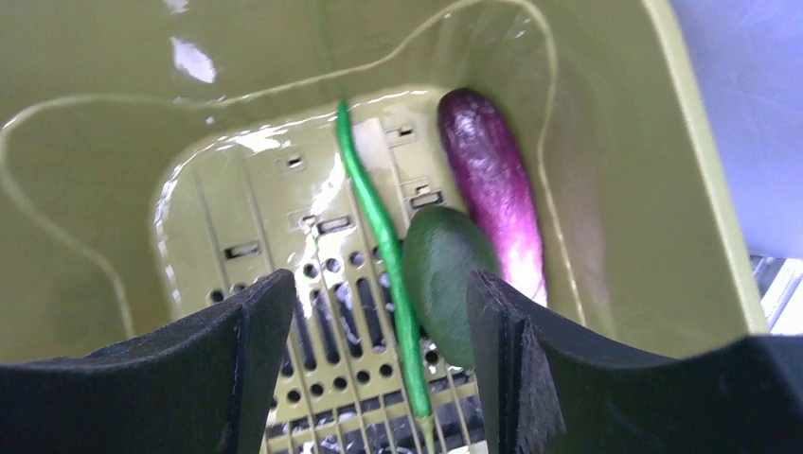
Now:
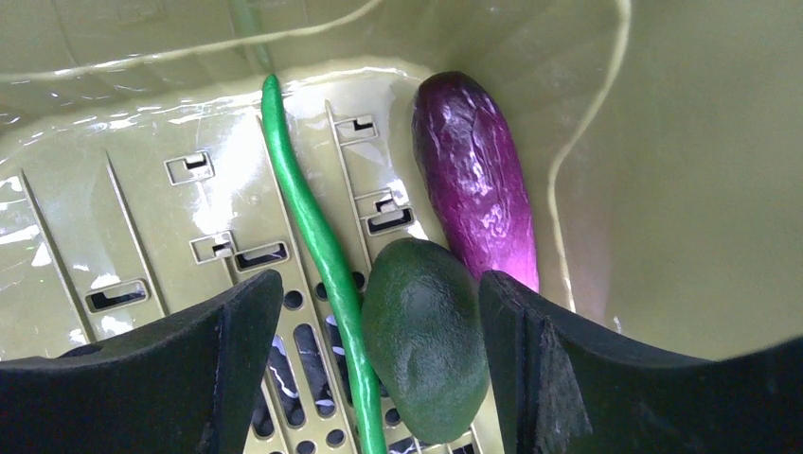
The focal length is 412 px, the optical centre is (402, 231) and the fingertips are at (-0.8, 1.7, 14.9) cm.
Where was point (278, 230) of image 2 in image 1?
[346, 207]
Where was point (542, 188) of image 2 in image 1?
[534, 166]
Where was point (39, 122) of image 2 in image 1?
[204, 137]
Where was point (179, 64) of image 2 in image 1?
[286, 95]
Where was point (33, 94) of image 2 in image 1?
[203, 119]
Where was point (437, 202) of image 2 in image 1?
[458, 182]
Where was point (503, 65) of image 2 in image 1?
[494, 78]
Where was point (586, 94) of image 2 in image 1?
[545, 88]
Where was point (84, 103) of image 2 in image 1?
[231, 124]
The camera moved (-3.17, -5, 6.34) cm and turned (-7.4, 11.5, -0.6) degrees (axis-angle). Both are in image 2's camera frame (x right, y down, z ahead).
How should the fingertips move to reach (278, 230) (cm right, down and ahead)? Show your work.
Same point in image 1: (346, 207)
Lens distortion: small
Without the rotation = (346, 207) rotated by (7.4, -11.5, 0.6) degrees = (257, 149)
Parallax in y = 149 - 230 = -81 px
Pixels from centre = 149 - 231 = -82 px
Depth = (focal length * move down - pixels from centre * move ahead) / parallax = (412 * (-5) - (-82) * 6.34) / (-81) = (-2060 - (-519.88)) / (-81) = -1540.12 / (-81) = 19.0 cm
Right of the camera = (x - centre x) * depth / focal length = (278 - 402) * 19.0 / 412 = -5.7 cm
Down from the camera = (y - centre y) * depth / focal length = (230 - 231) * 19.0 / 412 = 0.0 cm
Offset = (right, down, depth) - fingertips = (-5.7, 0.0, 19.0) - (-0.8, 1.7, 14.9) = (-4.9, -1.7, 4.1) cm
Would the fingertips close on that exact spot? no
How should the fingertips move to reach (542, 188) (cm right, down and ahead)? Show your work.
Same point in image 1: (534, 166)
Lens distortion: small
Without the rotation = (534, 166) rotated by (7.4, -11.5, 0.6) degrees = (450, 115)
Parallax in x = 450 - 542 = -92 px
Pixels from centre = 450 - 402 = 48 px
Depth = (focal length * move right - pixels from centre * move ahead) / parallax = (412 * (-3.17) - 48 * 6.34) / (-92) = (-1306.04 - 304.32) / (-92) = -1610.36 / (-92) = 17.5 cm
Right of the camera = (x - centre x) * depth / focal length = (542 - 402) * 17.5 / 412 = 5.9 cm
Down from the camera = (y - centre y) * depth / focal length = (188 - 231) * 17.5 / 412 = -1.8 cm
Offset = (right, down, depth) - fingertips = (5.9, -1.8, 17.5) - (-0.8, 1.7, 14.9) = (6.7, -3.5, 2.6) cm
Would the fingertips close on that exact spot? no
